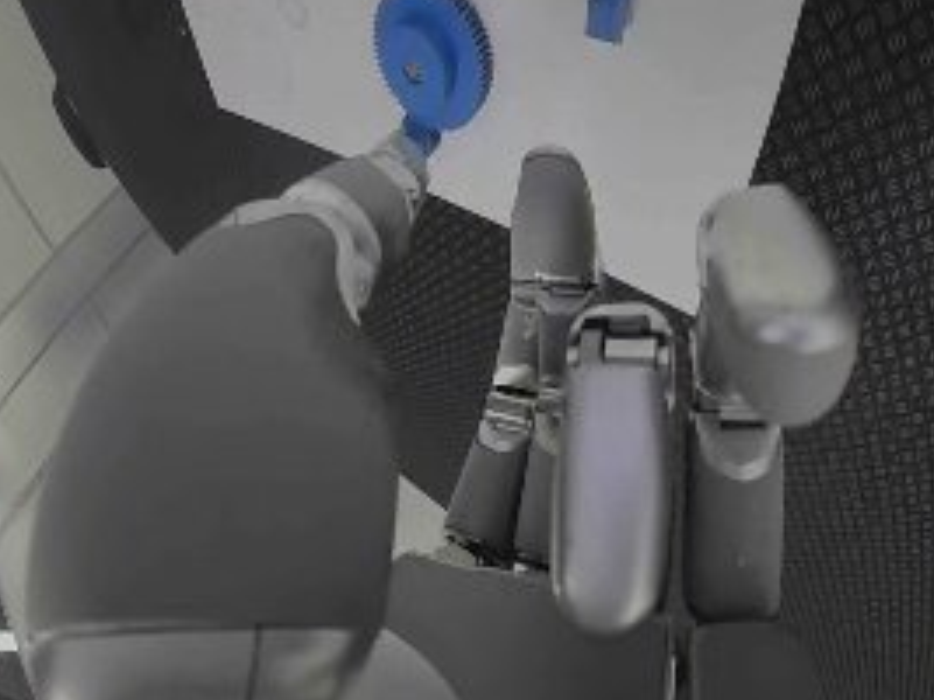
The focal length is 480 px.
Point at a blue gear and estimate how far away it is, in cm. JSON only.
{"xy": [432, 40], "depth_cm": 18.5}
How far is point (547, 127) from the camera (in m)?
0.200
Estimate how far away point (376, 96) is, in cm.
25.1
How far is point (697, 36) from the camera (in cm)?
13.6
